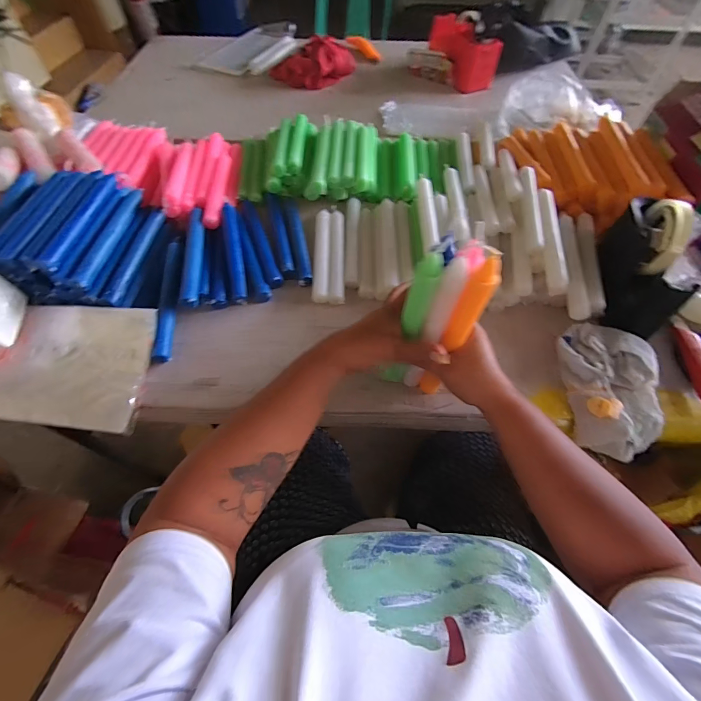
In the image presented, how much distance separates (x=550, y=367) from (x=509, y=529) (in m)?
0.227

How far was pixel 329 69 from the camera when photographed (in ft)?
2.991

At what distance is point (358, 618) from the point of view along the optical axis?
0.214 m

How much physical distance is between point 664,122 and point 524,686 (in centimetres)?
83.9

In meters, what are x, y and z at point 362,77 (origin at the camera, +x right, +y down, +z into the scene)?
(0.032, -0.726, 0.948)

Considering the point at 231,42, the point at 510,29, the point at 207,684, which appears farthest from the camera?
the point at 231,42

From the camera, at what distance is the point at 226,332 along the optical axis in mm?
491

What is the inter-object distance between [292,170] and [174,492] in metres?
0.535

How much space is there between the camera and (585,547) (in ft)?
1.032

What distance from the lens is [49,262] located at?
1.490ft

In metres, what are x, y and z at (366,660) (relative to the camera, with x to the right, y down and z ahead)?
(0.009, 0.168, 0.193)

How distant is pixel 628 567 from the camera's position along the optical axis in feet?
0.960

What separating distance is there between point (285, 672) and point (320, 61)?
45.12 inches

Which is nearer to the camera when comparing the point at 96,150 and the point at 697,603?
the point at 697,603

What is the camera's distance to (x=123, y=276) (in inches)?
19.59

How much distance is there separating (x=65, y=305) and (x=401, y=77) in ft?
3.156

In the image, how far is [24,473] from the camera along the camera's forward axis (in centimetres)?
102.4

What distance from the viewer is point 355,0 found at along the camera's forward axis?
71.18 inches

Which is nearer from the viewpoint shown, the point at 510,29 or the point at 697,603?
the point at 697,603

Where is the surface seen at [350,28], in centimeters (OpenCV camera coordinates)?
(-0.1, -170.6, 189.2)

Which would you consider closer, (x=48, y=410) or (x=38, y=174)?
(x=48, y=410)

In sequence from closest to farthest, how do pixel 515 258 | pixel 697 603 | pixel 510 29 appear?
1. pixel 697 603
2. pixel 515 258
3. pixel 510 29

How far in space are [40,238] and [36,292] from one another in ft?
0.248
